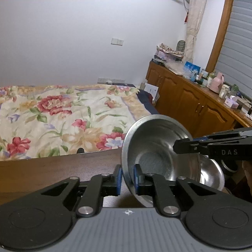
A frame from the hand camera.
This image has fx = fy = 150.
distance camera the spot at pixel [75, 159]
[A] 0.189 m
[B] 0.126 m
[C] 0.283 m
C
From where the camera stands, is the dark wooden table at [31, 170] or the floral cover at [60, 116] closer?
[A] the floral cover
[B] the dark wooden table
B
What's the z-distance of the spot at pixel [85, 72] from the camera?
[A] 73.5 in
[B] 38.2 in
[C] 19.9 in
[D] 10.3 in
A
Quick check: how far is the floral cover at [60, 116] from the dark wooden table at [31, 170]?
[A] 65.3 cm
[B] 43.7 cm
A
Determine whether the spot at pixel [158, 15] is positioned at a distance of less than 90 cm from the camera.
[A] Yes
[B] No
B
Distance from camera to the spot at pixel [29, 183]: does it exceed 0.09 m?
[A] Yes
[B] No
A
